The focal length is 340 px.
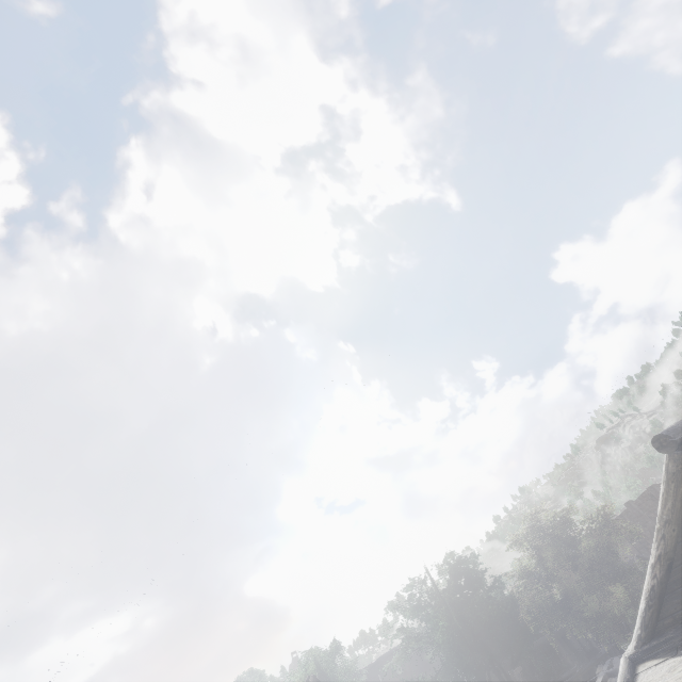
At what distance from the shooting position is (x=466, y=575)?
95.2 ft

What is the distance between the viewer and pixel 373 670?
35344 mm

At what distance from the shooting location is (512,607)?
2694 cm

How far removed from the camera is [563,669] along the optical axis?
28.9m

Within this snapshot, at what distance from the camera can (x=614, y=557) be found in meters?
21.8

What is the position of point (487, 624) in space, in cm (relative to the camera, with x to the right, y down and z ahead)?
(1143, 2215, 2659)

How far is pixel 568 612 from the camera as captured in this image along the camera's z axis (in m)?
21.1

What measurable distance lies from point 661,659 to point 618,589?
15943 millimetres

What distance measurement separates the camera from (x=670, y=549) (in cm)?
763

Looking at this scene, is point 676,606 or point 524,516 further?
point 524,516

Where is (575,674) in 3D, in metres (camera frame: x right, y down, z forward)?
(18.43, 26.12, 26.75)

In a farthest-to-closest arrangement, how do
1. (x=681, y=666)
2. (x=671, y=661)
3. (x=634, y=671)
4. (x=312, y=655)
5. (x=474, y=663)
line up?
(x=312, y=655) → (x=474, y=663) → (x=634, y=671) → (x=671, y=661) → (x=681, y=666)

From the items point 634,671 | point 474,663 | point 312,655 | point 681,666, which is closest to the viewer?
point 681,666

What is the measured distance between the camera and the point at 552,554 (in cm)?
2283

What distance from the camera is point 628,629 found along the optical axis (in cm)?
1995

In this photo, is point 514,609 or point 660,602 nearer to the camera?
point 660,602

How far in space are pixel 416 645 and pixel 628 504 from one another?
48356mm

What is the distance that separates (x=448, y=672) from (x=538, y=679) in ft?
30.4

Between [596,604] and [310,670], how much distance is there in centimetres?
2742

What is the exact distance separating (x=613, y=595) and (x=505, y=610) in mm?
10602

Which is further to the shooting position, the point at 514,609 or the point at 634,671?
the point at 514,609

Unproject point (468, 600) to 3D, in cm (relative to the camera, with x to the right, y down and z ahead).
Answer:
(1042, 2122, 2789)

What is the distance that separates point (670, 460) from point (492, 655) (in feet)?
90.4
